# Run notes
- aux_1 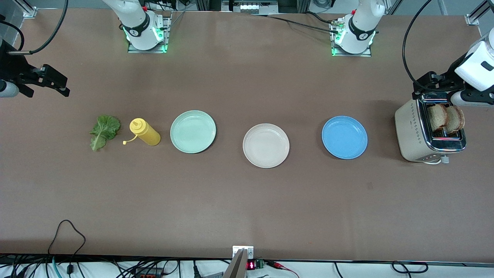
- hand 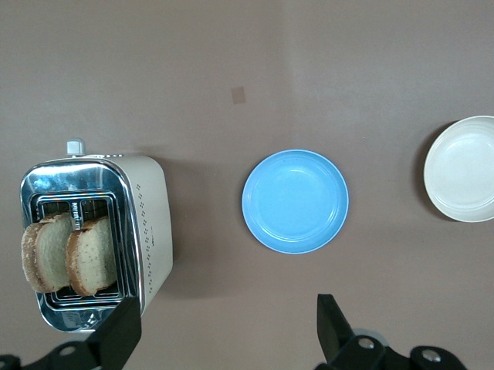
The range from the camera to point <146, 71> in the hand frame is fifty-five centimetres.
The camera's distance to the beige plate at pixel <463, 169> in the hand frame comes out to fifty-six centimetres.
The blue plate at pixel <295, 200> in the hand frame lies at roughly fifty-seven centimetres from the camera.
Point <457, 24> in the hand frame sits fifty-four centimetres from the camera.
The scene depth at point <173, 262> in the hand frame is sixty centimetres.
